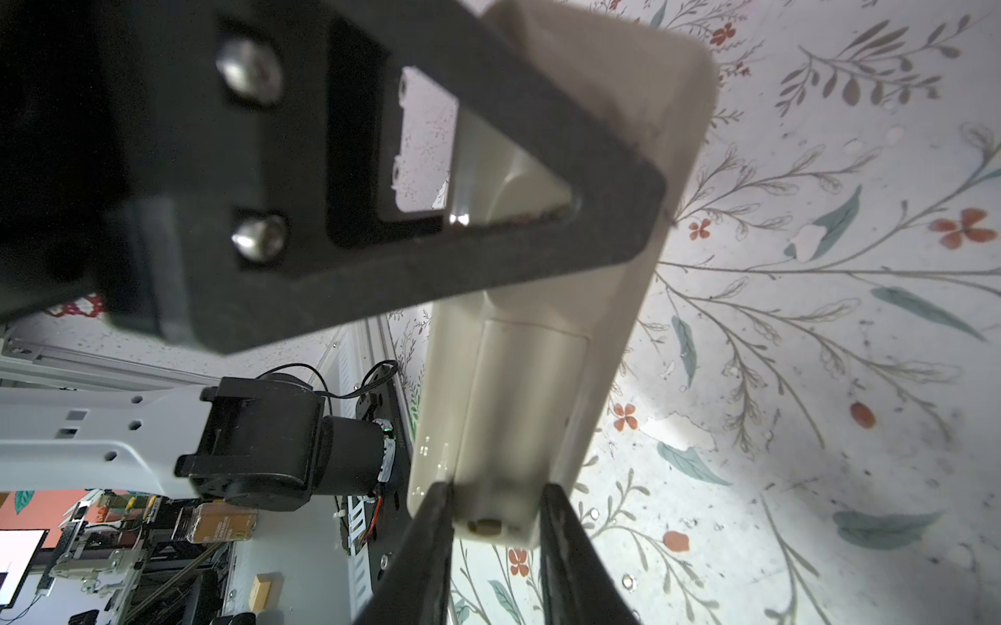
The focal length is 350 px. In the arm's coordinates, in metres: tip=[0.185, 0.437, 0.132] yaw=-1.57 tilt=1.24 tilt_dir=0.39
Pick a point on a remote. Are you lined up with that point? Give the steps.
Remote: at (542, 302)
Going straight down, the gripper lands at: (492, 503)
Error right in the picture ≈ 0.041 m
Error up in the picture ≈ 0.030 m
Picture right, in the arm's axes = (cos(yaw), sin(yaw)) = (cos(-1.57), sin(-1.57)) = (0.001, -1.000)
Picture up, in the arm's axes = (-sin(yaw), cos(yaw)) = (1.000, 0.001)
Move = error right · picture right + error up · picture up = 0.041 · (0.001, -1.000) + 0.030 · (1.000, 0.001) = (0.030, -0.041) m
Goal = tip + move = (0.185, 0.437) + (0.030, -0.041) = (0.215, 0.396) m
Distance to move = √(0.030² + (-0.041)²) = 0.051 m
Lined up (within 0.02 m)? 0.051 ≥ 0.02, so no
